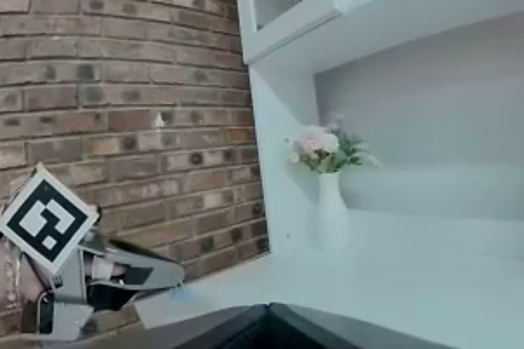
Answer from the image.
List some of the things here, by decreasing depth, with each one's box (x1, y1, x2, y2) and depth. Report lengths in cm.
- white flower vase: [316, 172, 349, 252]; 65.2 cm
- small potted plant: [290, 123, 378, 250]; 59.1 cm

